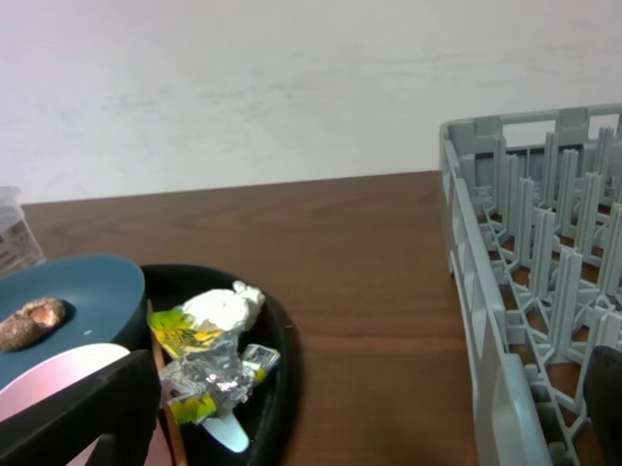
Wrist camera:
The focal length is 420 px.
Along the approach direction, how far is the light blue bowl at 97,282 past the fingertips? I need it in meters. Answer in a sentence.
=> The gripper's remaining advance to be level with the light blue bowl at 97,282 is 0.272 meters.
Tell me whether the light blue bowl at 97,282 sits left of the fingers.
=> yes
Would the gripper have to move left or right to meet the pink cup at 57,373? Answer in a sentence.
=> The pink cup at 57,373 is positioned to the gripper's left.
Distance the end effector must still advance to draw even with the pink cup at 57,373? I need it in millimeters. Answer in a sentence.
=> For the fingertips to be even with the pink cup at 57,373, the arm must advance 100 millimeters.
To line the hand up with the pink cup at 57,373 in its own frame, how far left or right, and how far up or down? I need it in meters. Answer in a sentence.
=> Aligning the claw with the pink cup at 57,373 in the gripper's frame takes 0.171 meters left and 0.093 meters down.
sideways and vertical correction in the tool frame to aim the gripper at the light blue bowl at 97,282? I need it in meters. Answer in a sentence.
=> In the gripper's frame, pointing the fingers straight at the light blue bowl at 97,282 calls for a shift of 0.267 meters left and 0.142 meters down.
